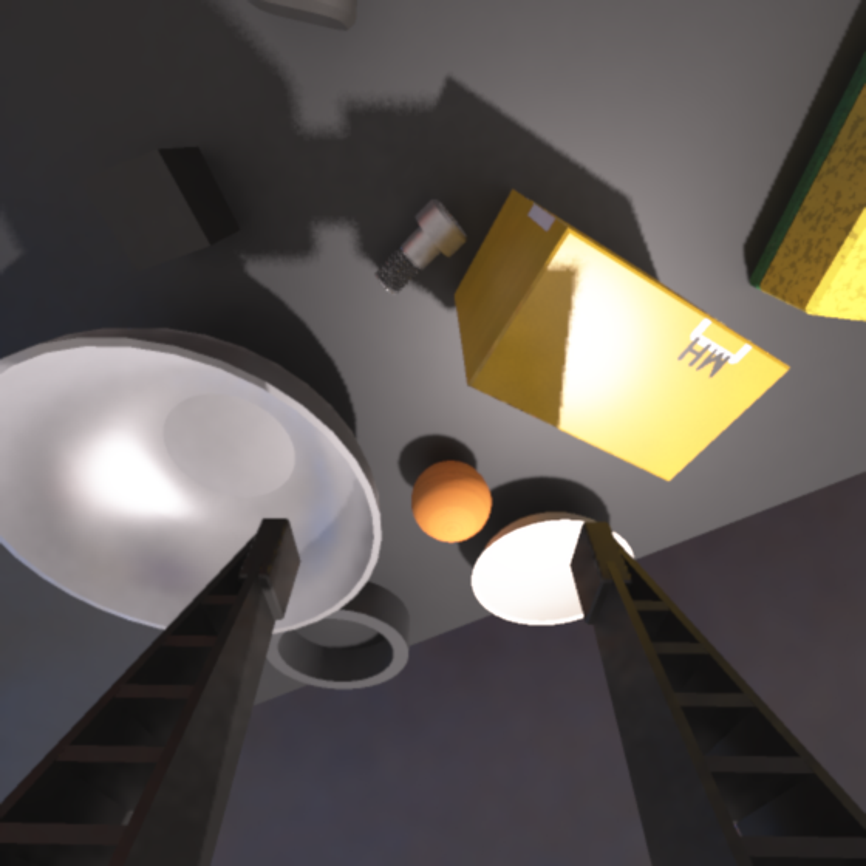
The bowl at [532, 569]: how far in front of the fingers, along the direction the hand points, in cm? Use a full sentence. The remaining forward travel before the fingers are even with the bowl at [532, 569] is 9.4 cm.
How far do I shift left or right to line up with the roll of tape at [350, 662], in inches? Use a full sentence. To be in line with the roll of tape at [350, 662], the fingertips should slide 2.4 in left.
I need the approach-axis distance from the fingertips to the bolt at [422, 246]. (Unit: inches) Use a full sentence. The approach depth from the fingertips to the bolt at [422, 246] is about 3.6 in.
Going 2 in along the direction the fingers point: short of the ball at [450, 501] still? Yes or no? yes
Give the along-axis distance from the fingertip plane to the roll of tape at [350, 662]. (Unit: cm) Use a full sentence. Only counting the approach direction, the roll of tape at [350, 662] is forward of the fingertip plane by 8.1 cm.
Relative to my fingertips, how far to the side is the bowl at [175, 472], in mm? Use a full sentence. For the fingers to line up with the bowl at [175, 472], the hand should shift 136 mm left.
